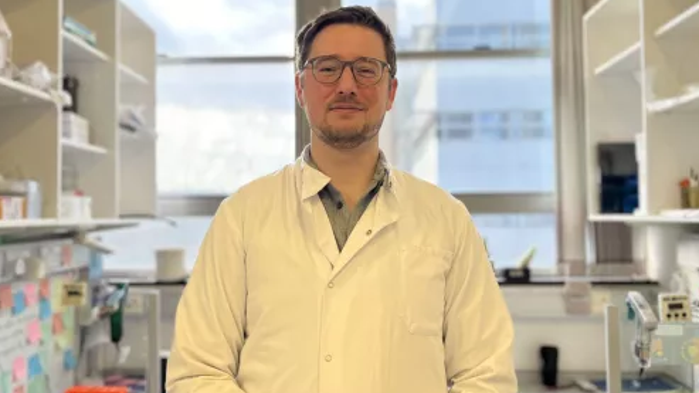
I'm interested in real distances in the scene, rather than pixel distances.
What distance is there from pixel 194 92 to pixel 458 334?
8.43 ft

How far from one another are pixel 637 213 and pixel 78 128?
1.95m

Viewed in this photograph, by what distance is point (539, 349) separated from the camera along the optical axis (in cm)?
318

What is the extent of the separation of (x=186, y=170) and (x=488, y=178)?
146cm

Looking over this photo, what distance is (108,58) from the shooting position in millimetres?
2643

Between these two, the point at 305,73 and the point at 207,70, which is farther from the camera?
the point at 207,70

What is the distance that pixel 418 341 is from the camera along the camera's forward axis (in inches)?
51.4

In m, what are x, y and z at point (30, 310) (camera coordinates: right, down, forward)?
(-1.08, 0.38, 2.49)

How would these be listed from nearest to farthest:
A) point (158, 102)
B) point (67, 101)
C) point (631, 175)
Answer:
1. point (67, 101)
2. point (631, 175)
3. point (158, 102)

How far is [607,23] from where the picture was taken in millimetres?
3033

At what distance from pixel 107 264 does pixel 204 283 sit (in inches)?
95.2

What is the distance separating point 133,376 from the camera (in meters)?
3.06

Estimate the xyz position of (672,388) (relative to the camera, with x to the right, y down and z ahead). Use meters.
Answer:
(1.20, 0.71, 2.80)

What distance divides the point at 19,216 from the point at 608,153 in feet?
7.23

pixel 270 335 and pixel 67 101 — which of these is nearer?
pixel 270 335

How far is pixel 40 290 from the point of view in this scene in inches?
102

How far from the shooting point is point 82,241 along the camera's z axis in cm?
283

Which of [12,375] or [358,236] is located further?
[12,375]

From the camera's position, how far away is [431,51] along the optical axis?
3.53 metres

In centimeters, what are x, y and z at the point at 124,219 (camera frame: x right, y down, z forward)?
(-94, 9, 306)

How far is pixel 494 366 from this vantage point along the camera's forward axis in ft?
4.27

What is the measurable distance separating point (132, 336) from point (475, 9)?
2197 millimetres

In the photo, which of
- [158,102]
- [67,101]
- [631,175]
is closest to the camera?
[67,101]
